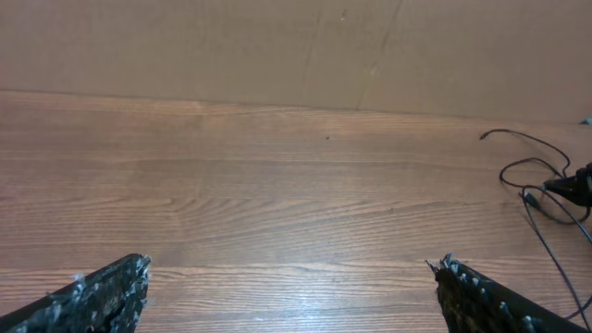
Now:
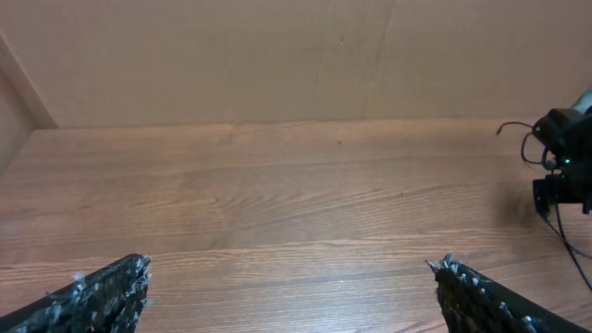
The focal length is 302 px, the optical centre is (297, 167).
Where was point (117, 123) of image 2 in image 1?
[59, 88]
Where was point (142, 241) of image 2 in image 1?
[73, 251]
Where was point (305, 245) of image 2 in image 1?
[273, 268]
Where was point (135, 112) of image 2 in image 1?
[81, 77]
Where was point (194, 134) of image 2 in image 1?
[155, 112]
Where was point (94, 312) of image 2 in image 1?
on the gripper
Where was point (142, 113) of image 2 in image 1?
[91, 79]
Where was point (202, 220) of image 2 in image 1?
[151, 227]
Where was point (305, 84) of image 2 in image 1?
[294, 64]
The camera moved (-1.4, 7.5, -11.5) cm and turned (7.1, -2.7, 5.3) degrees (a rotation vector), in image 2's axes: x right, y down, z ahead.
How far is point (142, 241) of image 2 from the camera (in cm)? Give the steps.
In image 1: (73, 251)
Lens distortion: small
With the camera's turn undone = (73, 251) rotated by (-7.1, 2.7, -5.3) degrees = (95, 310)
Disparity in y = 310 − 241 = 69 px
Pixels from centre = 310 − 167 = 143 px
Depth = (focal length × move down − pixels from centre × move ahead) / disparity = (302 × 7.5 − 143 × (-11.5)) / 69 = (2265 − (-1644.5)) / 69 = 3909.5 / 69 = 56.7 cm
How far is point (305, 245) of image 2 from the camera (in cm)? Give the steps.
In image 1: (273, 268)
Lens distortion: small
With the camera's turn undone = (273, 268) rotated by (-7.1, 2.7, -5.3) degrees = (298, 313)
Disparity in y = 313 − 245 = 68 px
Pixels from centre = 313 − 167 = 146 px
Depth = (focal length × move down − pixels from centre × move ahead) / disparity = (302 × 7.5 − 146 × (-11.5)) / 68 = (2265 − (-1679)) / 68 = 3944 / 68 = 58.0 cm
